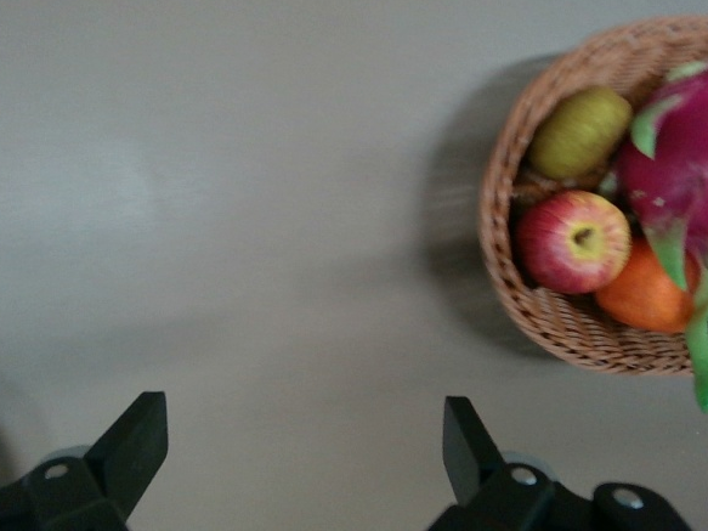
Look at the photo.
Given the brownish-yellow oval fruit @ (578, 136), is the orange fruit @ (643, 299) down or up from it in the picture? down
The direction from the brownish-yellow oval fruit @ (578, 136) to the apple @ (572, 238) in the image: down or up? down
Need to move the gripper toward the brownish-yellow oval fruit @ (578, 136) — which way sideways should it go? right
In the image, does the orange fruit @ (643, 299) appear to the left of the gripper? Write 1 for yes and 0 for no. 0
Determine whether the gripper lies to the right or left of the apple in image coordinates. left
